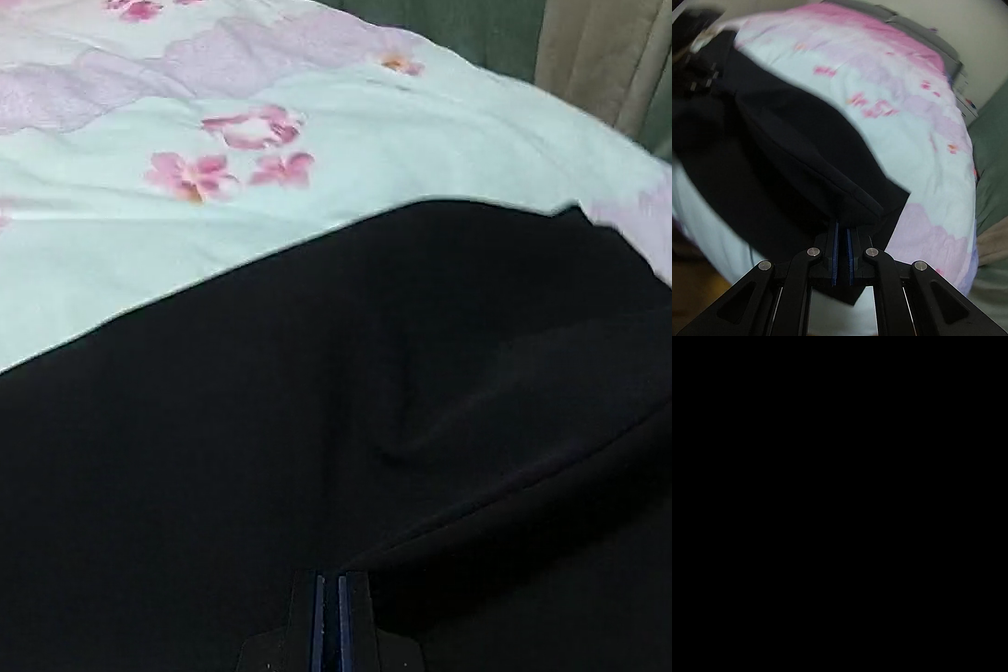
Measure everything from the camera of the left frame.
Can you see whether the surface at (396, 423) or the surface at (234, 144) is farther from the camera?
The surface at (234, 144)
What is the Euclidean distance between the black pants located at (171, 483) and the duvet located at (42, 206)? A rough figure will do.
8 in
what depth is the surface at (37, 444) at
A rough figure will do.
7 in
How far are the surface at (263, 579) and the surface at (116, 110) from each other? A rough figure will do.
14 in
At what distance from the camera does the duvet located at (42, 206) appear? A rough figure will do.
11 in
